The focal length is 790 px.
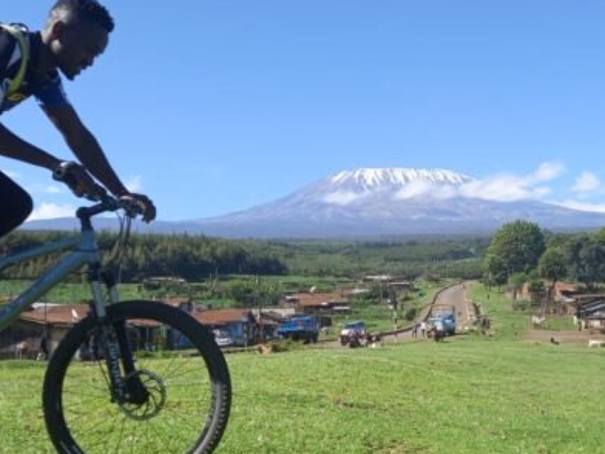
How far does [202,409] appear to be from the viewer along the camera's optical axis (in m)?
5.09

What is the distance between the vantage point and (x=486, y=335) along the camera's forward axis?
63.5 metres

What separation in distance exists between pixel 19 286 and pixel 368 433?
133 inches

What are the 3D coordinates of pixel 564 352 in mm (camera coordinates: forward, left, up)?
(33025, -11452, -5505)

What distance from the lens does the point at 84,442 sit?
5.21 metres

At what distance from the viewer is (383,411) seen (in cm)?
854

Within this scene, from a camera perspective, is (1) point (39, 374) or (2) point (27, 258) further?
(1) point (39, 374)

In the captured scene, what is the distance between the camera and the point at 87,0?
194 inches

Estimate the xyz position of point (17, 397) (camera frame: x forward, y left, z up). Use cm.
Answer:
(758, 261, -160)

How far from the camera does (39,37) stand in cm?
486

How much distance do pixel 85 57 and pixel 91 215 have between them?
931mm

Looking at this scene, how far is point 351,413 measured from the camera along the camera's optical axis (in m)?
8.08

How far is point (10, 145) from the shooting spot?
174 inches

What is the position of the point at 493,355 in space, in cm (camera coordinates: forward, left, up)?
(2560, -640, -433)

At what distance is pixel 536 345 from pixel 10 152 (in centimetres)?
4333

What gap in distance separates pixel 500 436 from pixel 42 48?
5.36 metres

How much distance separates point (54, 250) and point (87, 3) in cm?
147

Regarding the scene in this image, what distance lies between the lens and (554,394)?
12.6 metres

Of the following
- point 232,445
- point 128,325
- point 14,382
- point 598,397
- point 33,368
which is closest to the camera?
point 128,325

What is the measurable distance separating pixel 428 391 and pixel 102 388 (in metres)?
7.27

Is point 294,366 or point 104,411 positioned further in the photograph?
point 294,366

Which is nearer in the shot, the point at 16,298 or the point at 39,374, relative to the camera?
the point at 16,298

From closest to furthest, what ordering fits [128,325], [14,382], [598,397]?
[128,325] < [14,382] < [598,397]
